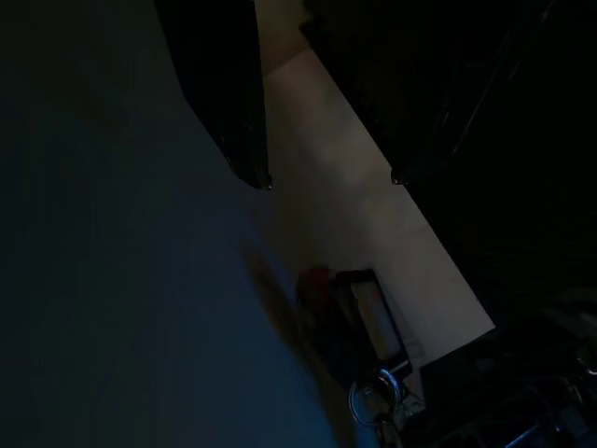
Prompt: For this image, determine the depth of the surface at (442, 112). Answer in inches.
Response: Close to 3.0 in.

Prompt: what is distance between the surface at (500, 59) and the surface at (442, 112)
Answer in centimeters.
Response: It comes to 1.4 cm.

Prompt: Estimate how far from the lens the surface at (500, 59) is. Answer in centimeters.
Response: Somewhere near 6.6 cm.

